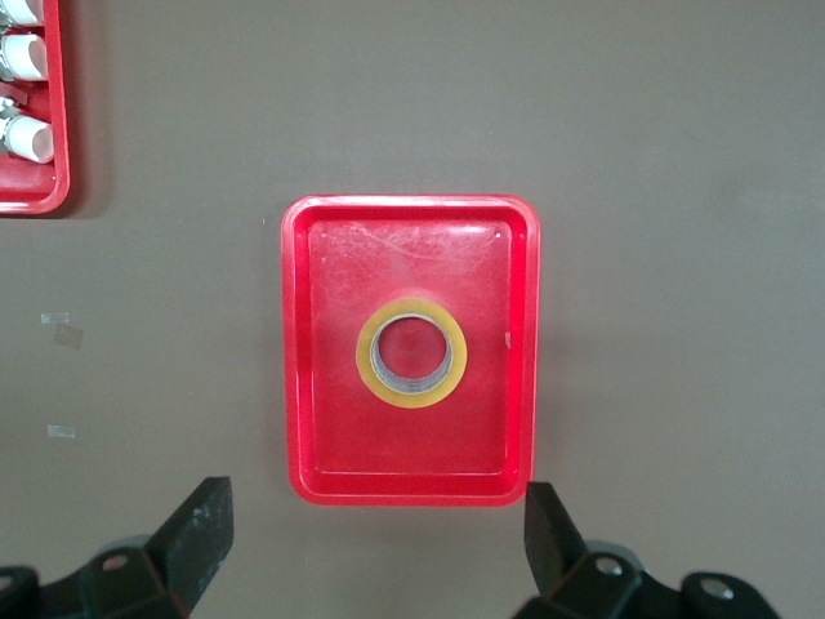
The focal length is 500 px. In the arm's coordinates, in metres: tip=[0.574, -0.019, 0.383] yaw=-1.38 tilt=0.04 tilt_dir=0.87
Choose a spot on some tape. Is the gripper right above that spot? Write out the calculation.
Tape: pixel (413, 351)
Where the gripper would land: (411, 335)
Error right in the picture ≈ 0.002 m
Error up in the picture ≈ -0.019 m
Picture right, in the arm's axes = (cos(yaw), sin(yaw)) = (cos(-1.38), sin(-1.38)) = (0.190, -0.982)
Picture up, in the arm's axes = (-sin(yaw), cos(yaw)) = (0.982, 0.190)
Move = error right × picture right + error up × picture up = 0.002 × (0.190, -0.982) + (-0.019) × (0.982, 0.190) = (-0.018, -0.006) m
New position = tip + move = (0.574, -0.019) + (-0.018, -0.006) = (0.556, -0.025) m
Distance to move = √((-0.018)² + (-0.006)²) = 0.019 m
Lined up (within 0.02 m)? 0.019 < 0.02, so yes
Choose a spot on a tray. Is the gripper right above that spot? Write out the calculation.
Tray: pixel (298, 363)
Where the gripper would land: (411, 335)
Error right in the picture ≈ -0.119 m
Error up in the picture ≈ -0.025 m
Picture right, in the arm's axes = (cos(yaw), sin(yaw)) = (cos(-1.38), sin(-1.38)) = (0.190, -0.982)
Picture up, in the arm's axes = (-sin(yaw), cos(yaw)) = (0.982, 0.190)
Move = error right × picture right + error up × picture up = -0.119 × (0.190, -0.982) + (-0.025) × (0.982, 0.190) = (-0.047, 0.112) m
New position = tip + move = (0.574, -0.019) + (-0.047, 0.112) = (0.527, 0.093) m
Distance to move = √((-0.047)² + 0.112²) = 0.121 m
Lined up (within 0.02 m)? 0.121 ≥ 0.02, so no
